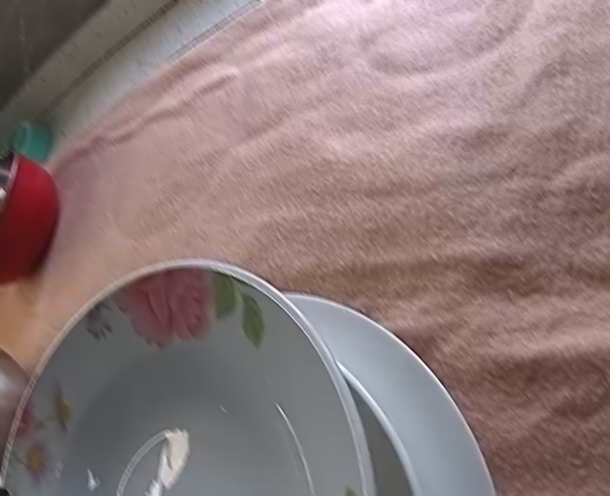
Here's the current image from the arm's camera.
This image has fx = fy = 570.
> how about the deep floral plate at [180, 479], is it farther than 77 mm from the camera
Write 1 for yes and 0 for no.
1
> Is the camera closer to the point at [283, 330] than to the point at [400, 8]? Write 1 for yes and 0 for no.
1
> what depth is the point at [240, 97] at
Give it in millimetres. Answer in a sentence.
The camera is 318 mm from the point at [240, 97].
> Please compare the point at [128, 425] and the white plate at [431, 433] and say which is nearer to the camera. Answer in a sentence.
The white plate at [431, 433] is closer.
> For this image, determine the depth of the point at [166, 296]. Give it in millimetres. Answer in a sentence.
It's 182 mm away.
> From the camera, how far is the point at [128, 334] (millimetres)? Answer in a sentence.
It's 194 mm away.
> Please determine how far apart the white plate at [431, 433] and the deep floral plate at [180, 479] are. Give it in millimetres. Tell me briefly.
Roughly 86 mm in a straight line.
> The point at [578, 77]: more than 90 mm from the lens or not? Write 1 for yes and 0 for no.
1
